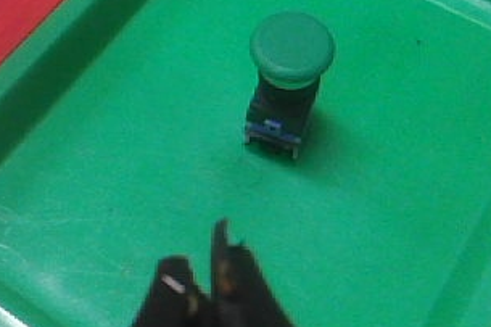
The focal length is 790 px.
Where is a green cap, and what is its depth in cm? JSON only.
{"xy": [292, 45], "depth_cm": 35.2}
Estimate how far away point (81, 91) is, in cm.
42.6
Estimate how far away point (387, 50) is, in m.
0.44
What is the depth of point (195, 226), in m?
0.39
